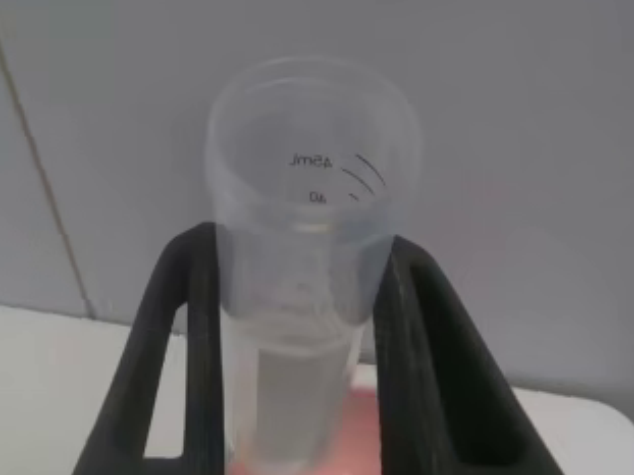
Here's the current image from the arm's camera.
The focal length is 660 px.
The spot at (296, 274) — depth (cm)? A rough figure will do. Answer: 11 cm
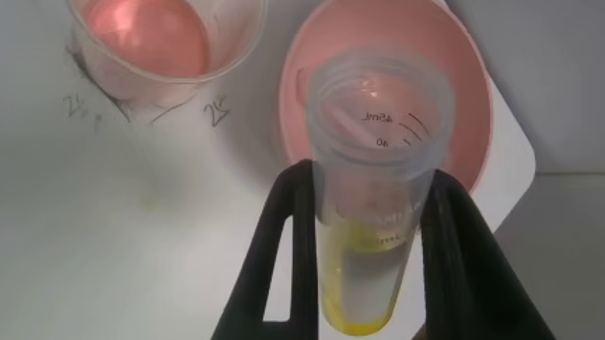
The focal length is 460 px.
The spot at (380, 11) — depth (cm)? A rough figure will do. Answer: 28 cm
